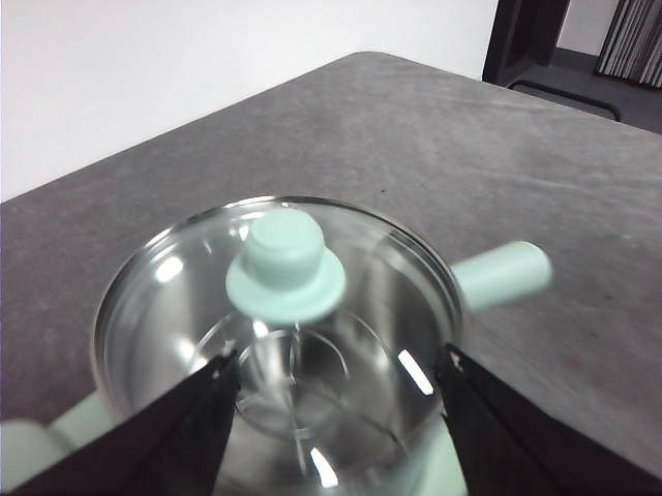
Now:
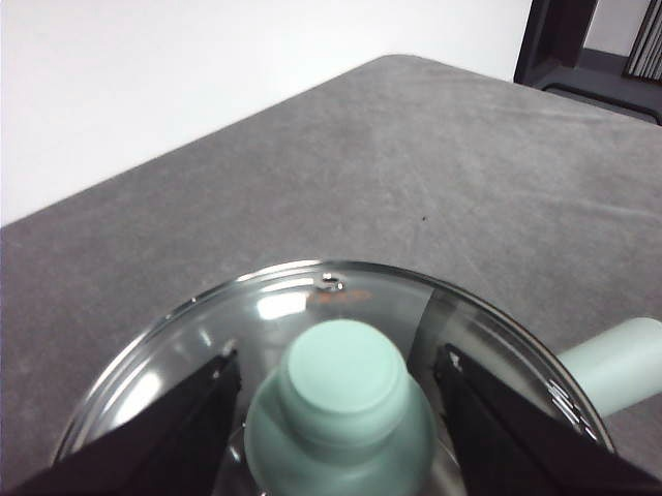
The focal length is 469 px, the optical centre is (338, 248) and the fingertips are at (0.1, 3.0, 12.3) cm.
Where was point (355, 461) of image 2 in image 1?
[292, 285]
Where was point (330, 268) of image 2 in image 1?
[288, 200]
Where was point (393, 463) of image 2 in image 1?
[317, 292]
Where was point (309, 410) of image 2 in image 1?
[263, 250]
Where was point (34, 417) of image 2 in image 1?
[55, 341]
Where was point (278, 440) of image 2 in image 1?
[248, 282]
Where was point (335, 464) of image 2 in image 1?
[280, 289]
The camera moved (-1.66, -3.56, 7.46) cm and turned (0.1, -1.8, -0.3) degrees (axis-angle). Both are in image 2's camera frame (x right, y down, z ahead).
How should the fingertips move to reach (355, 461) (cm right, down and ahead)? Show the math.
Same point in image 1: (292, 285)
Lens distortion: small
Corrected for the turn = (292, 285) rotated by (-0.1, 1.8, 0.3) degrees = (307, 286)
Parallax in y = 286 - 461 = -175 px
Pixels from centre = 286 - 248 = 38 px
Depth = (focal length · move down - pixels from centre · move ahead) / parallax = (469 · (-3.56) - 38 · 7.46) / (-175) = (-1669.64 - 283.48) / (-175) = -1953.12 / (-175) = 11.2 cm
Right of the camera = (x - centre x) · depth / focal length = (355 - 338) · 11.2 / 469 = 0.4 cm
Down from the camera = (y - centre y) · depth / focal length = (461 - 248) · 11.2 / 469 = 5.1 cm
From the fingertips = (right, down, depth) - fingertips = (0.4, 5.1, 11.2) - (0.1, 3.0, 12.3) = (0.3, 2.1, -1.1) cm
Between the fingers? maybe
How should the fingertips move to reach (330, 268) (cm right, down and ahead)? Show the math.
Same point in image 1: (288, 200)
Lens distortion: small
Corrected for the turn = (288, 200) rotated by (-0.1, 1.8, 0.3) degrees = (303, 201)
Parallax in y = 201 - 268 = -67 px
Pixels from centre = 201 - 248 = -47 px
Depth = (focal length · move down - pixels from centre · move ahead) / parallax = (469 · (-3.56) - (-47) · 7.46) / (-67) = (-1669.64 - (-350.62)) / (-67) = -1319.02 / (-67) = 19.7 cm
Right of the camera = (x - centre x) · depth / focal length = (330 - 338) · 19.7 / 469 = -0.3 cm
Down from the camera = (y - centre y) · depth / focal length = (268 - 248) · 19.7 / 469 = 0.8 cm
From the fingertips = (right, down, depth) - fingertips = (-0.3, 0.8, 19.7) - (0.1, 3.0, 12.3) = (-0.4, -2.2, 7.4) cm
Between the fingers? no
